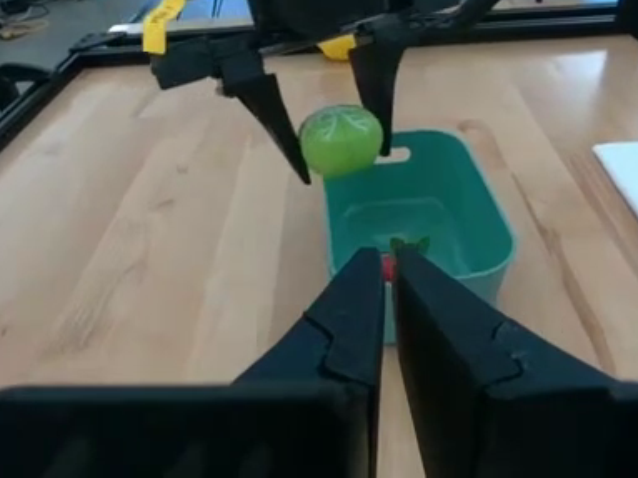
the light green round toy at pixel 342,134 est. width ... 46 mm
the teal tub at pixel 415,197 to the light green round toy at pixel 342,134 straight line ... 129 mm
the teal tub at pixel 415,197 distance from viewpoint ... 408 mm
